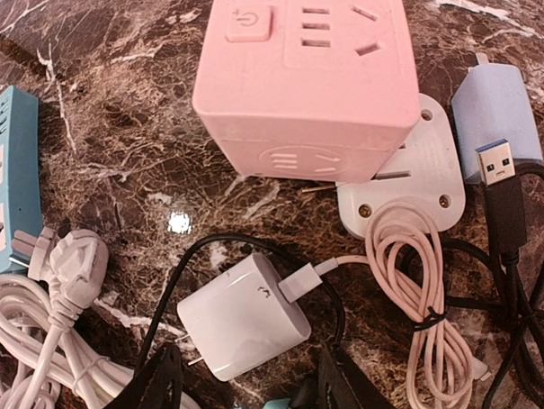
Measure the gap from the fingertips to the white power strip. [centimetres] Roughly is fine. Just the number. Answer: 10
